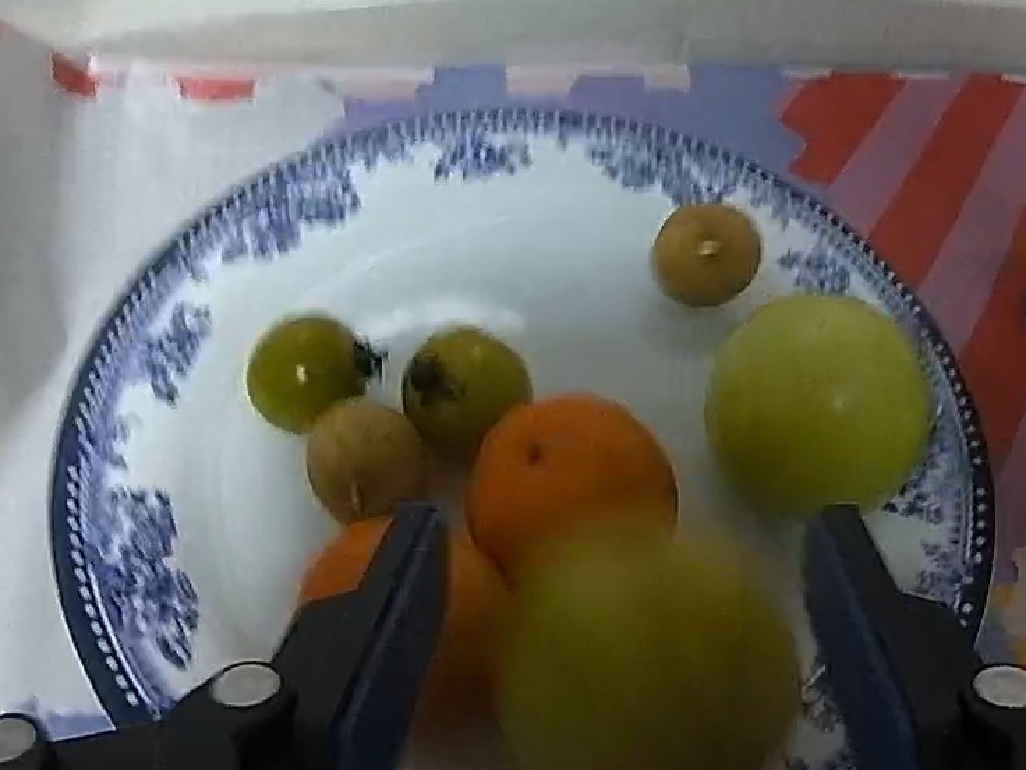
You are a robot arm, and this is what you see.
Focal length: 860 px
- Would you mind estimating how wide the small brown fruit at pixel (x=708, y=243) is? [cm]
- about 2.8 centimeters
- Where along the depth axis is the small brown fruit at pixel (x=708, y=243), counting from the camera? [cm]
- about 21.4 centimeters
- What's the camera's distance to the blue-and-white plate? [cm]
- about 23.8 centimeters
